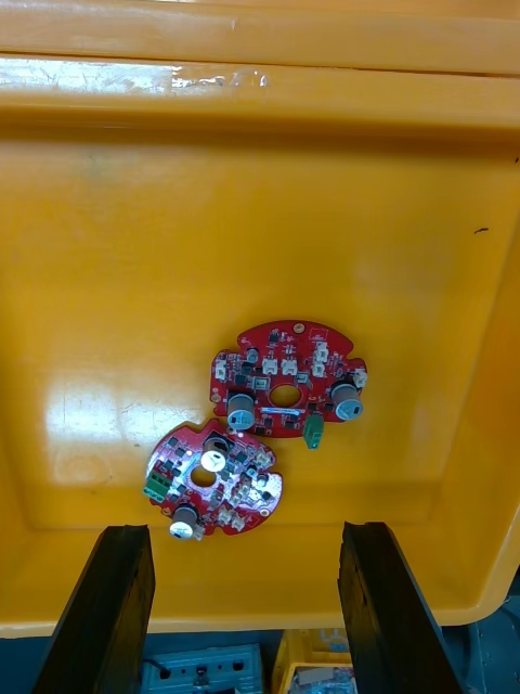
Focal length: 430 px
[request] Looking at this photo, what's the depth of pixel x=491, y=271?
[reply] 24 centimetres.
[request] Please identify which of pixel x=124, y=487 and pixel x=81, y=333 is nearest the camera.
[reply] Pixel x=81, y=333.
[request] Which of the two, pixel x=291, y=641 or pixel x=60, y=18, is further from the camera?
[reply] Pixel x=291, y=641.
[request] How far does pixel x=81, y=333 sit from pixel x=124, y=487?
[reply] 12 centimetres.
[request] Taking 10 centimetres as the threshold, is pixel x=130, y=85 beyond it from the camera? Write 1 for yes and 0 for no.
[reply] 1
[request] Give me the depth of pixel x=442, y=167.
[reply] 21 centimetres.
